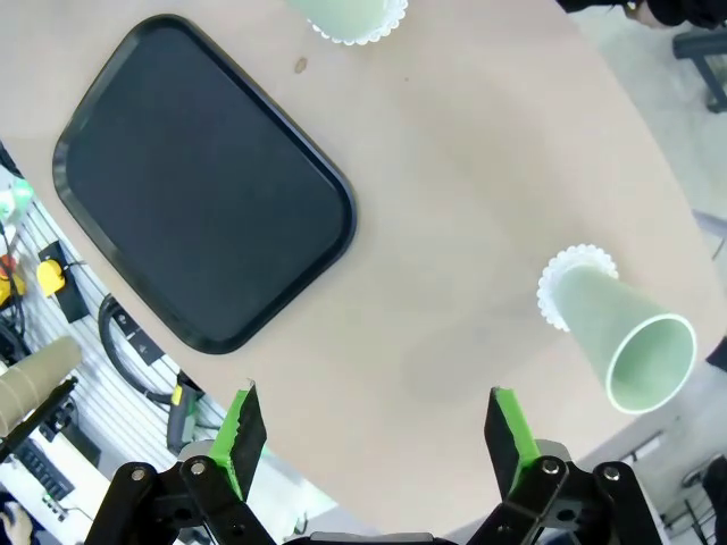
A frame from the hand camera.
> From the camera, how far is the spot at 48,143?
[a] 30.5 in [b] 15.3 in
b
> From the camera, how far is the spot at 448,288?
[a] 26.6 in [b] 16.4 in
b
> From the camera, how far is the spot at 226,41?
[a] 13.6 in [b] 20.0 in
a
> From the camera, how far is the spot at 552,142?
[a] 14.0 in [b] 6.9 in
a
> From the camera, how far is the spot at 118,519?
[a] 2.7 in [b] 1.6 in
a
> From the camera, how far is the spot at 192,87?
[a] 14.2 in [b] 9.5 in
a
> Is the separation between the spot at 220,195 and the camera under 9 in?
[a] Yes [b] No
b
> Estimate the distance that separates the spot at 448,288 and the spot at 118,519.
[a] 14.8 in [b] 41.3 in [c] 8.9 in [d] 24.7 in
a
